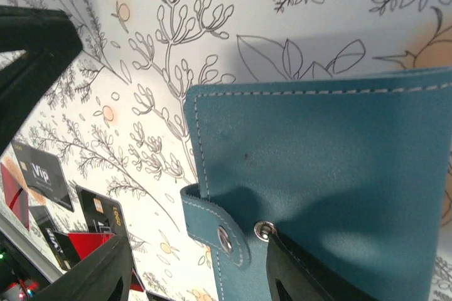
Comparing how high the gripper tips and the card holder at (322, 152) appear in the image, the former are lower.
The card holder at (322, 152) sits 0.05 metres from the gripper's fingertips.
